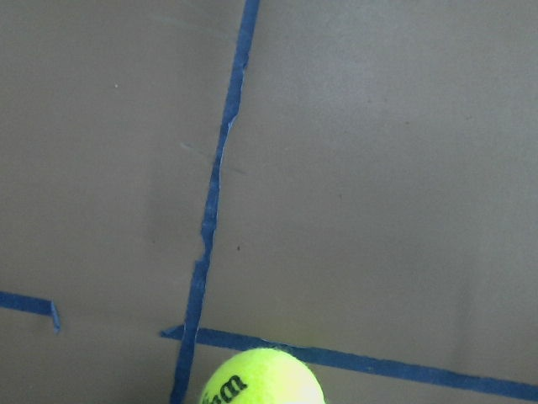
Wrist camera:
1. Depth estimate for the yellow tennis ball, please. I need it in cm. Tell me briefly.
19.2 cm, roughly.
